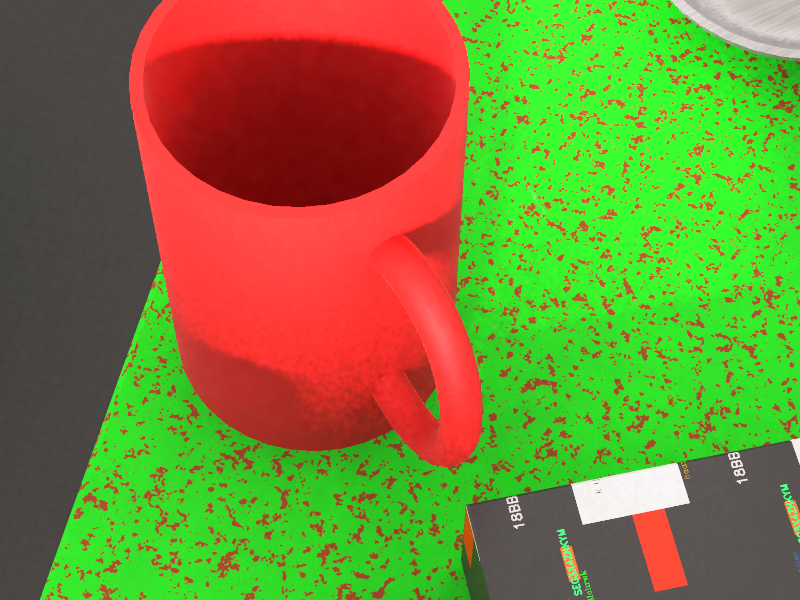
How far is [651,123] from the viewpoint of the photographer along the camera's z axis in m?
0.56

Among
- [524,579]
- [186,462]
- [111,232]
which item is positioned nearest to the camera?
[524,579]

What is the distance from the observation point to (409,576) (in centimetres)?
49.4

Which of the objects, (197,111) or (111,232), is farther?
(111,232)

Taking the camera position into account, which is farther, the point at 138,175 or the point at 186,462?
the point at 138,175

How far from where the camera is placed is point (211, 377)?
0.50m

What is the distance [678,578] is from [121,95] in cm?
124.2

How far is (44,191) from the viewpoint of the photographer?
1589mm

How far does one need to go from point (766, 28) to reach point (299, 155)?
0.15m

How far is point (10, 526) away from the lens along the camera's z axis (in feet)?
4.73

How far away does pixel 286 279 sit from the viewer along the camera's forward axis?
17.08 inches

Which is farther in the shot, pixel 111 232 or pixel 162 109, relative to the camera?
pixel 111 232

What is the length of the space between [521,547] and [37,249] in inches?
45.37

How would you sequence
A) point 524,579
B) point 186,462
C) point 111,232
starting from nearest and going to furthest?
point 524,579, point 186,462, point 111,232

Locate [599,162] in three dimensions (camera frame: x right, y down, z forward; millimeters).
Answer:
(57, -39, 556)

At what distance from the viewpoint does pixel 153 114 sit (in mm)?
448

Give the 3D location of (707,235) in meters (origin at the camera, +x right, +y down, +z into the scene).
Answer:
(0.086, -0.018, 0.545)

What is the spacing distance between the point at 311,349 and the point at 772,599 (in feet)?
0.40

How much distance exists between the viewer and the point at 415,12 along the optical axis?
44.8 centimetres

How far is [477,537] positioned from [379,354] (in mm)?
51

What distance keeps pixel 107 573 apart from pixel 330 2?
154 millimetres

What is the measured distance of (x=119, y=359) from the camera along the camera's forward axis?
151.3 centimetres

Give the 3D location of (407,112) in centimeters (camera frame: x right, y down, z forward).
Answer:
(0.2, -4.7, 48.5)
